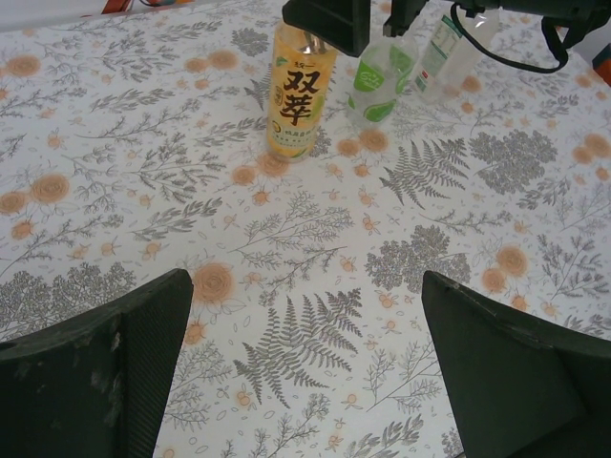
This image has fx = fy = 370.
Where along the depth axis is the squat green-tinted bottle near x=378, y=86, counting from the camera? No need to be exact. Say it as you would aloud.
Forty-six centimetres.
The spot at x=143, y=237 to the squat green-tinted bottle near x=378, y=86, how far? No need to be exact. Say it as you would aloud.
Thirty-three centimetres.
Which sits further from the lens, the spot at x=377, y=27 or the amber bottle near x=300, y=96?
The spot at x=377, y=27.
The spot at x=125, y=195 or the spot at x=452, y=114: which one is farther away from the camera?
The spot at x=452, y=114.
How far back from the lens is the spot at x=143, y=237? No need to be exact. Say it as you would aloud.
Forty-two centimetres.
